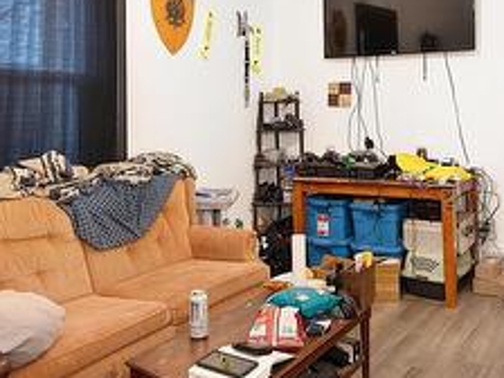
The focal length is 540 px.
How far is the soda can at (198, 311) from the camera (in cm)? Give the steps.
Edge pixels: (198, 288), (198, 339)
True size: about 19.0 cm
Size in pixels = 339 - 288 = 51 px
Depth = focal length * true size / size in pixels = 540 * 19.0 / 51 = 201.2 cm
